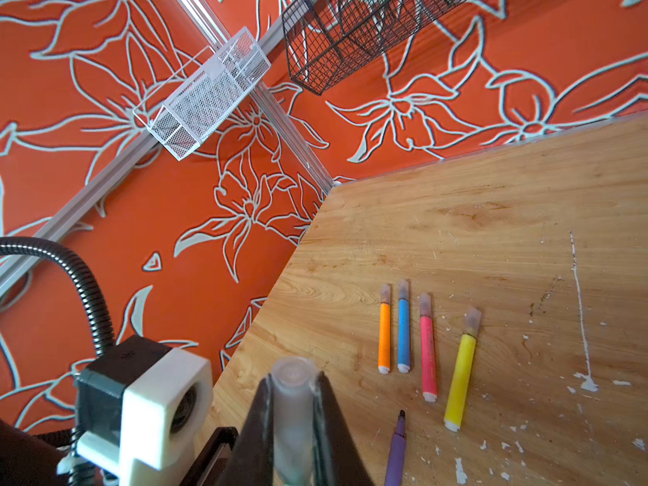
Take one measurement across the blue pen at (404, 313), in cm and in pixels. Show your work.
Actual size ≈ 13.4 cm
Endpoints: (404, 280), (404, 372)
Apparent size = 372 − 280 = 92 px
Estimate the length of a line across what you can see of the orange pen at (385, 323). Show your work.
Actual size ≈ 13.6 cm
Endpoints: (384, 374), (386, 284)
Apparent size = √((386 − 384)² + (374 − 284)²) = 90 px
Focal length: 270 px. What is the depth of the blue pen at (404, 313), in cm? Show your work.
Distance = focal length × actual size / apparent size = 270 × 13.4 / 92 = 39.3 cm
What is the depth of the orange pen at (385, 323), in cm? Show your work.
Distance = focal length × actual size / apparent size = 270 × 13.6 / 90 = 40.8 cm
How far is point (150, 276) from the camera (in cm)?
57.9
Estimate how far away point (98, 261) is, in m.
0.53
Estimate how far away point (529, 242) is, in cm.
36.0
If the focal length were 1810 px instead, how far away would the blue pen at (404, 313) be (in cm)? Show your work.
Distance = focal length × actual size / apparent size = 1810 × 13.4 / 92 = 263.6 cm
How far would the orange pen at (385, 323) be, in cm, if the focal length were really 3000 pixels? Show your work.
Distance = focal length × actual size / apparent size = 3000 × 13.6 / 90 = 453.3 cm
